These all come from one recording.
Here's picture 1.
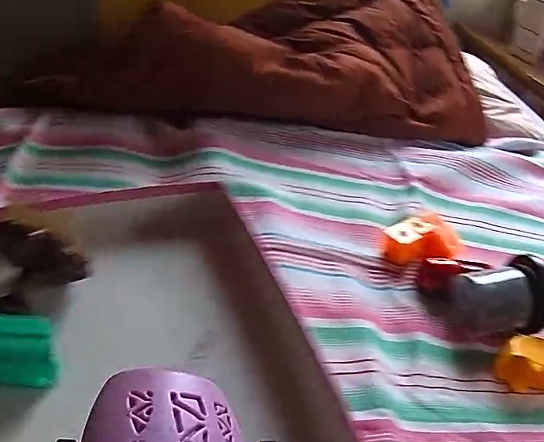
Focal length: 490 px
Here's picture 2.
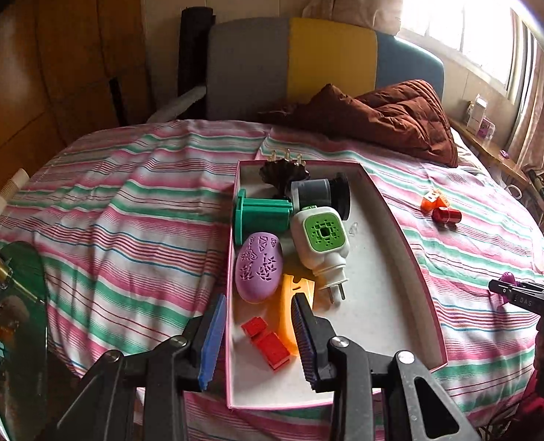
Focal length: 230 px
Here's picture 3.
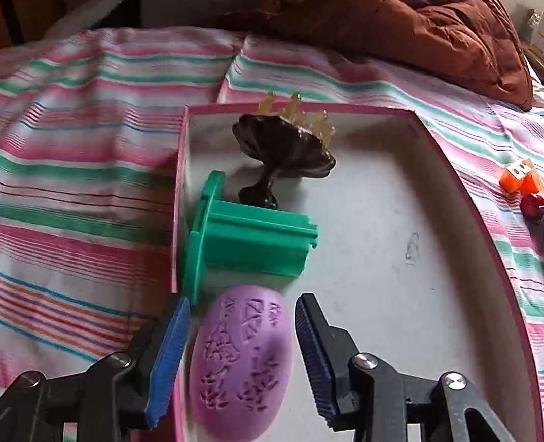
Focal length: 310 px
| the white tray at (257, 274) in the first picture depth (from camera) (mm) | 281 |
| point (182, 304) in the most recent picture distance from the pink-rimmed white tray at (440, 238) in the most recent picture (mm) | 178 |
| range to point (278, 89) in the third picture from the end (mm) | 459 |
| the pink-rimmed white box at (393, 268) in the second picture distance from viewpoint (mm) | 229 |
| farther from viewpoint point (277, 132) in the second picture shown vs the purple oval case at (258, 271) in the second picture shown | point (277, 132) in the second picture shown |
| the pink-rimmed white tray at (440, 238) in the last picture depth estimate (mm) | 198 |
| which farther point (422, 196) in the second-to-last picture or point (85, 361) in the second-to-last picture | point (422, 196) in the second-to-last picture |
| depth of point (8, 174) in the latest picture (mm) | 196 |
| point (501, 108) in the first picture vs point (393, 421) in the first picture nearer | point (393, 421) in the first picture |
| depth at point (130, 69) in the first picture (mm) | 422 |
